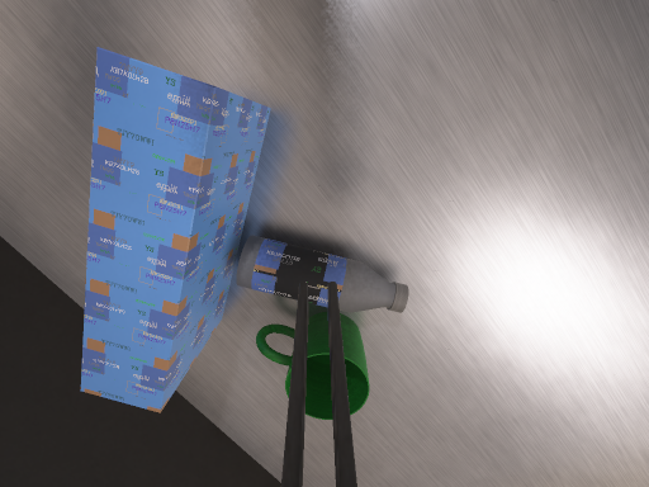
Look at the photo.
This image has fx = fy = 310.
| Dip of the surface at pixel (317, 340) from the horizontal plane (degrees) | 89 |
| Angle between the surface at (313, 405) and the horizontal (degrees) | 89 |
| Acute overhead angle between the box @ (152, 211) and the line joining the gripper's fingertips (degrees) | 73 |
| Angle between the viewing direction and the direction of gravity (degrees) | 20 |
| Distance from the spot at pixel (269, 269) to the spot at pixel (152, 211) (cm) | 12 |
